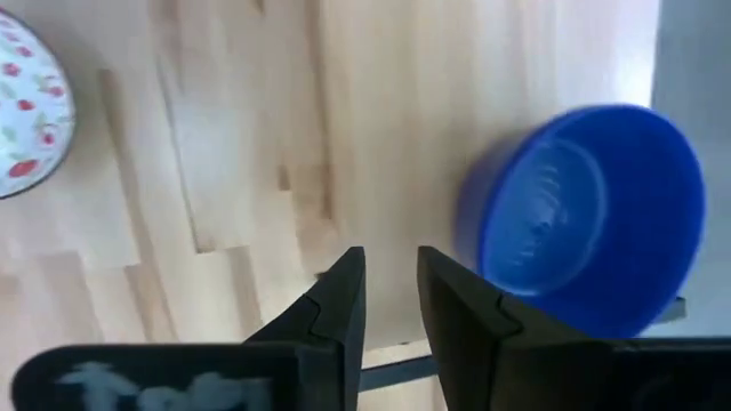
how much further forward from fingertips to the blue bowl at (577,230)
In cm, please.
11 centimeters more.

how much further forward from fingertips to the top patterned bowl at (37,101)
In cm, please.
18 centimeters more.

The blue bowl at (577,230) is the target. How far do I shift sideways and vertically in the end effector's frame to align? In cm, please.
You'd move 12 centimeters right and 4 centimeters down.

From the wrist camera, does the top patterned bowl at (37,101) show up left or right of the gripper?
Pretty sure it's left.

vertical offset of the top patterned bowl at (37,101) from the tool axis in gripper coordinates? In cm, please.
Move the gripper 3 centimeters up.

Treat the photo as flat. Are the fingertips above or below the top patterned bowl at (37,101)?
The fingertips appear below the top patterned bowl at (37,101) in the photo.

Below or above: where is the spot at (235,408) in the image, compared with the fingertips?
In the image, the spot at (235,408) is below the fingertips.

